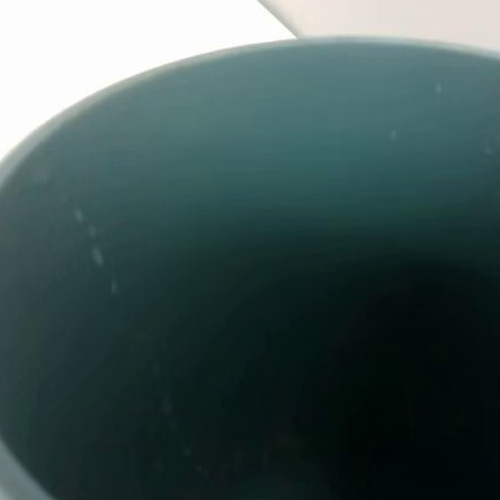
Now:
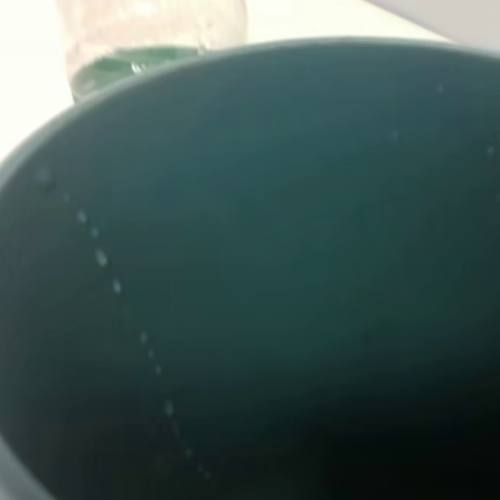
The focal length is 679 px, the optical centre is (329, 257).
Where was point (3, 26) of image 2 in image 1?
out of view
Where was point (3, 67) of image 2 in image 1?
out of view
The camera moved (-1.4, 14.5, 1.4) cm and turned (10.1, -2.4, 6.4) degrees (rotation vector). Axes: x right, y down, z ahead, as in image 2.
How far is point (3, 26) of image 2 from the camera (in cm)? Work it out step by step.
In image 1: out of view, so can't triangulate
Depth by eye ≈ 45.8 cm
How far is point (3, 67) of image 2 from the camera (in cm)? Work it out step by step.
In image 1: out of view, so can't triangulate
Depth by eye ≈ 40.5 cm
